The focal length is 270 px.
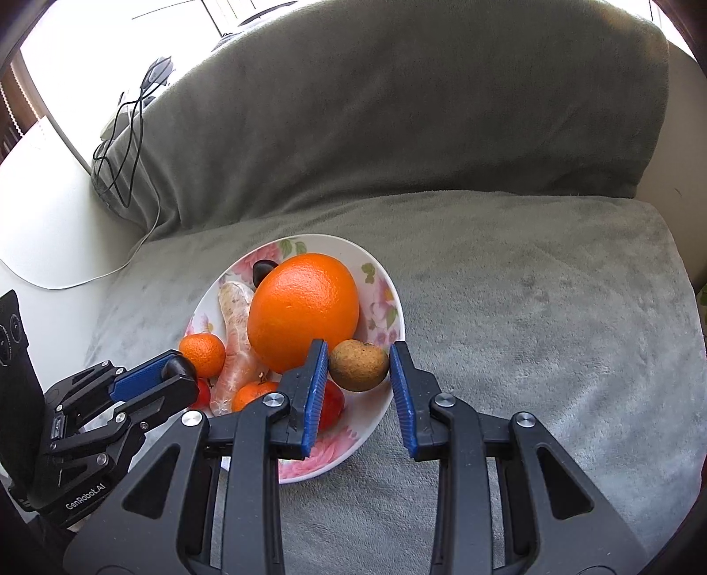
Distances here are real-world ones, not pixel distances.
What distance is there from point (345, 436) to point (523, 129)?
257mm

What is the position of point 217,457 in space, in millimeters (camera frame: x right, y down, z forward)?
(-43, 56, 63)

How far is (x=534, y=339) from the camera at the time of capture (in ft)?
0.460

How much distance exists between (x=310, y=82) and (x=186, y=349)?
23.2cm

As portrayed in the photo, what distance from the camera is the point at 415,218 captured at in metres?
0.222

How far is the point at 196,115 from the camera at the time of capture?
216 mm

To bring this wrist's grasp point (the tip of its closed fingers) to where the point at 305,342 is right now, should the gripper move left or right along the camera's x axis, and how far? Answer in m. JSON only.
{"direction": "left", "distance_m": 0.027}

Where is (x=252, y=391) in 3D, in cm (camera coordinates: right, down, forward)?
(-6.1, 6.6, 14.3)

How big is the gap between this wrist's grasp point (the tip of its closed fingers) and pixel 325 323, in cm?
2.3

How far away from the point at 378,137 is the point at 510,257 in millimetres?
151

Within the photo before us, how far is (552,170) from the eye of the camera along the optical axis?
0.190 meters

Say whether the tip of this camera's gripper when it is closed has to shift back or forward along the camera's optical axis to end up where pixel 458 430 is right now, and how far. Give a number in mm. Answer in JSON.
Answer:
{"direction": "back", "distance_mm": 65}

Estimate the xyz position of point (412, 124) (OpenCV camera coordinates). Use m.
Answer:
(0.048, -0.131, 0.201)

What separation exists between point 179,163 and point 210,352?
26.3cm

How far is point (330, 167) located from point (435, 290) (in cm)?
16.4

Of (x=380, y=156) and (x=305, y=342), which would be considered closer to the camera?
(x=305, y=342)

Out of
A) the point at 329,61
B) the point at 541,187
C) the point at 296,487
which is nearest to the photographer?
the point at 296,487

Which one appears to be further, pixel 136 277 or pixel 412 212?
pixel 136 277

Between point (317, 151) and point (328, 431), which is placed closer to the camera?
point (328, 431)

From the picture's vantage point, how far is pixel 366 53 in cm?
15.4

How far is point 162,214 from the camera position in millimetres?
379

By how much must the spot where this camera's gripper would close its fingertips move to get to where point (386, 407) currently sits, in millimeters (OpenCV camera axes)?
(14, 26, -7)

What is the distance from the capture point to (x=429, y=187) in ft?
0.804

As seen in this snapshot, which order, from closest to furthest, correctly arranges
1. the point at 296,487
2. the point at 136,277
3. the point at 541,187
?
the point at 296,487
the point at 541,187
the point at 136,277

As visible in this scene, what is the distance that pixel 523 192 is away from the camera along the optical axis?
0.218 meters

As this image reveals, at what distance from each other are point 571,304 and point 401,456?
0.145 m

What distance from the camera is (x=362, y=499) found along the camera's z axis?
0.393 ft
